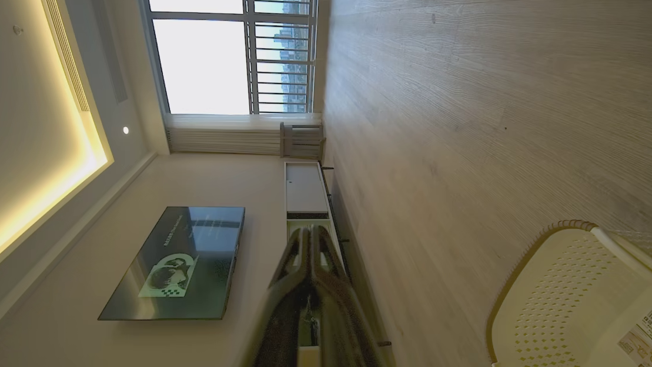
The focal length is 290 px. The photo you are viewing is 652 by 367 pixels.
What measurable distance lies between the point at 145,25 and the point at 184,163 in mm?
1888

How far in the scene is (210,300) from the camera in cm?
175.0

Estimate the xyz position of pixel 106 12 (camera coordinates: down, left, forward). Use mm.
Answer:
(-2191, 2797, 3484)

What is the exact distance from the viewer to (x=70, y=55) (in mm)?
2822

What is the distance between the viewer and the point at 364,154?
1.907 metres

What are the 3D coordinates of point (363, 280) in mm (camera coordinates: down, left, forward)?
(654, -246, 1960)

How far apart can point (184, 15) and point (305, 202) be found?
10.981 ft

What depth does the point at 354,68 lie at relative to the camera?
7.096 feet

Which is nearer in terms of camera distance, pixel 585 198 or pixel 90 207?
pixel 585 198

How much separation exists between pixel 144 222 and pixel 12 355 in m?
1.307

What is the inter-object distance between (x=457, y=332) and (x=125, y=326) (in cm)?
186.9

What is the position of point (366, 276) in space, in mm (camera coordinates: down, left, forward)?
(594, -257, 1872)

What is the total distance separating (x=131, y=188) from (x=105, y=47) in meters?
1.865

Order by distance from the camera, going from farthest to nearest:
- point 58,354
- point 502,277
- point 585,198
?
point 58,354, point 502,277, point 585,198

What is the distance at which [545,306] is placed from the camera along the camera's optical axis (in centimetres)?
45.7

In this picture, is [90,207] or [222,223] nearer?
[222,223]

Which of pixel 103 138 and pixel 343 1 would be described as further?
pixel 103 138

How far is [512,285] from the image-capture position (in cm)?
44.5

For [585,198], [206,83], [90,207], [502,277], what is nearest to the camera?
[585,198]

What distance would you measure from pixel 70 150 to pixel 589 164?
396.2 centimetres

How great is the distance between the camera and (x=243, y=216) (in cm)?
255.5

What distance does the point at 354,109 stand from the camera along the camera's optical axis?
2.169 meters

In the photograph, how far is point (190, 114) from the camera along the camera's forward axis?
13.967ft
